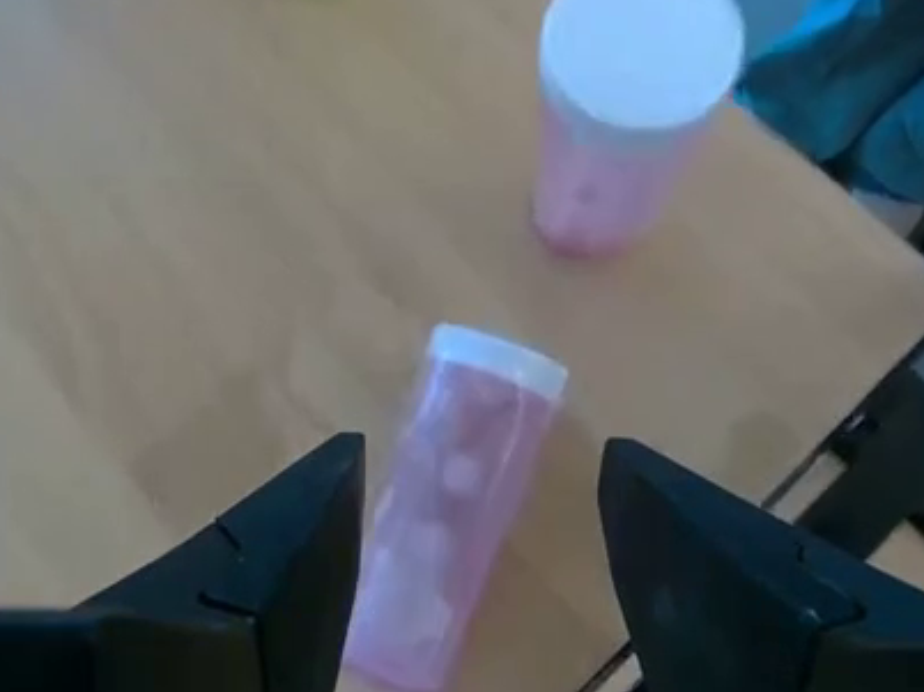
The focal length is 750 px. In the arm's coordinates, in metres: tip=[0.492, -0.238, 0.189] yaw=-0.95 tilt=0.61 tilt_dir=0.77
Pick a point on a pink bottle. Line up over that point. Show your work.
Pink bottle: at (456, 497)
Where the gripper would land: (490, 485)
Offset right in the image ≈ -0.007 m
Offset up in the image ≈ -0.003 m
Image right, in the arm's axes = (cos(yaw), sin(yaw)) = (cos(-0.95), sin(-0.95)) = (0.582, -0.813)
Image up, in the arm's axes = (-sin(yaw), cos(yaw)) = (0.813, 0.582)
Move = offset right × image right + offset up × image up = -0.007 × (0.582, -0.813) + (-0.003) × (0.813, 0.582) = (-0.007, 0.004) m
Goal = tip + move = (0.492, -0.238) + (-0.007, 0.004) = (0.485, -0.234) m
Length of the move = √((-0.007)² + 0.004²) = 0.008 m
Lined up before the move (within 0.02 m)? 0.008 < 0.02, so yes
